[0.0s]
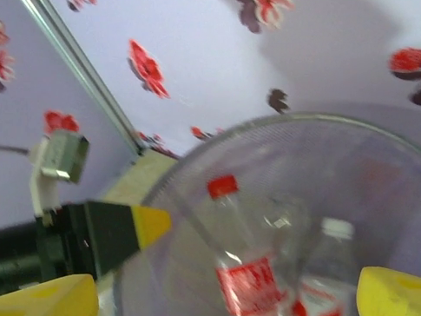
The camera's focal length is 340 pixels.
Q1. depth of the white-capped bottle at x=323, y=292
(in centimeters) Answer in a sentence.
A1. Seen from the camera, the white-capped bottle at x=323, y=292 lies at a depth of 35.3 centimeters.

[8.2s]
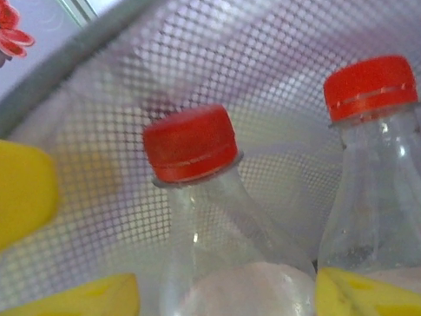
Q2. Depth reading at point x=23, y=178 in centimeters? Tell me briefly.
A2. In camera coordinates, point x=23, y=178 has a depth of 6.4 centimeters.

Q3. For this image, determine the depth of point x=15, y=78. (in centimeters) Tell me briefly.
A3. The scene depth at point x=15, y=78 is 56.3 centimeters.

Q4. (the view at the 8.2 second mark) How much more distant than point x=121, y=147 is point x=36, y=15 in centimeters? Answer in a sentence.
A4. Measured from the camera, point x=36, y=15 sits behind point x=121, y=147 by 43.6 centimeters.

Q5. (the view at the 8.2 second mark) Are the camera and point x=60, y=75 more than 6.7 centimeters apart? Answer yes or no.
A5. Yes

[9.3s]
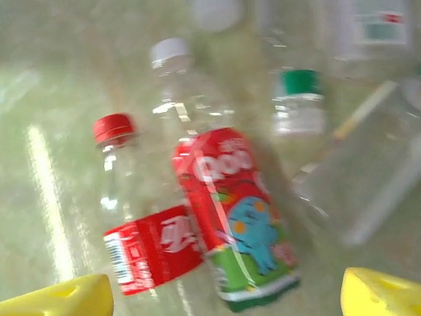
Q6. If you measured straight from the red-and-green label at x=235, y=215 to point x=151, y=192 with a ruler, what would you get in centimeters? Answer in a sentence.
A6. The distance of the red-and-green label at x=235, y=215 from point x=151, y=192 is about 9.1 centimeters.

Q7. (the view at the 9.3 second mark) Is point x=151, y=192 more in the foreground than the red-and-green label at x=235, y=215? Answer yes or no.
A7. No

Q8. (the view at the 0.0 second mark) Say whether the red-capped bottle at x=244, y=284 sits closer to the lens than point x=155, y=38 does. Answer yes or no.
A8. Yes

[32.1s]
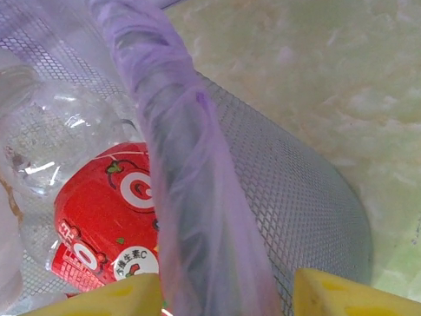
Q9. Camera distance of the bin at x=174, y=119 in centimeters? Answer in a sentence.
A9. In this image, the depth of the bin at x=174, y=119 is roughly 8.7 centimeters.

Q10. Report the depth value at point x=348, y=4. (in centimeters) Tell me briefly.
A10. The range from the camera to point x=348, y=4 is 32.2 centimeters.

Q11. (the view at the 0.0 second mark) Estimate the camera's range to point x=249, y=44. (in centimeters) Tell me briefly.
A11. The distance from the camera to point x=249, y=44 is 40.5 centimeters.

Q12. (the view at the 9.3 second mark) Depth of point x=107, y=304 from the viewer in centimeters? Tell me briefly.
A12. The camera sees point x=107, y=304 at a depth of 9.2 centimeters.

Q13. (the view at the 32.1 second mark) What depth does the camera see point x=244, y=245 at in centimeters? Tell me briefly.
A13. Judging by eye, point x=244, y=245 is 7.6 centimeters from the camera.

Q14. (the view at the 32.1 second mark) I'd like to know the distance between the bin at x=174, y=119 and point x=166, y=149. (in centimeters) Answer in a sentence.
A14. The vector from the bin at x=174, y=119 to point x=166, y=149 has a length of 0.8 centimeters.

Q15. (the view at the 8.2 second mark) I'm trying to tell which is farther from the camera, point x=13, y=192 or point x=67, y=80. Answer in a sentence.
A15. Between point x=13, y=192 and point x=67, y=80, the one lying at greater depth is point x=67, y=80.

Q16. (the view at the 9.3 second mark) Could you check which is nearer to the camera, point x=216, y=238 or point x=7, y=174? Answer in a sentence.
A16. Comparing how far point x=216, y=238 and point x=7, y=174 are from the camera, the nearer is point x=216, y=238.

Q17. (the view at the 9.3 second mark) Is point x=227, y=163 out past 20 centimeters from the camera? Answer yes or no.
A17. Yes

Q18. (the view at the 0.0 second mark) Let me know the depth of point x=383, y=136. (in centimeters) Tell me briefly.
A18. Along the camera's viewing axis, point x=383, y=136 is 27.3 centimeters out.

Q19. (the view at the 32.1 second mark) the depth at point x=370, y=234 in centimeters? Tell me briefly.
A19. The picture puts point x=370, y=234 at a depth of 28.8 centimeters.

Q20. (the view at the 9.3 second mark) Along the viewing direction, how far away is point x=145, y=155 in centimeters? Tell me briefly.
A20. Measured from the camera, point x=145, y=155 is 29.3 centimeters away.

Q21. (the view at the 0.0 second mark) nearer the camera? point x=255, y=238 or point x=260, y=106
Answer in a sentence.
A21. For point x=255, y=238 versus point x=260, y=106, closer to the camera is point x=255, y=238.

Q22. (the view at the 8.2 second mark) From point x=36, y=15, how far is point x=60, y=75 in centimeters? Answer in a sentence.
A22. Measured in 3D, the distance from point x=36, y=15 to point x=60, y=75 is 55.3 centimeters.

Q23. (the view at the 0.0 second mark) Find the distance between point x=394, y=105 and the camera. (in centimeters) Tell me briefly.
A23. Point x=394, y=105 lies at roughly 33.8 centimeters from the camera.

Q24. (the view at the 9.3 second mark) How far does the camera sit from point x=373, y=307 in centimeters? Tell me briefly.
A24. The camera sees point x=373, y=307 at a depth of 7.4 centimeters.

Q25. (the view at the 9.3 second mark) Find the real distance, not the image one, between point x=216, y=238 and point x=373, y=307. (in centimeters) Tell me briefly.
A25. Straight-line distance, point x=216, y=238 to point x=373, y=307: 16.0 centimeters.

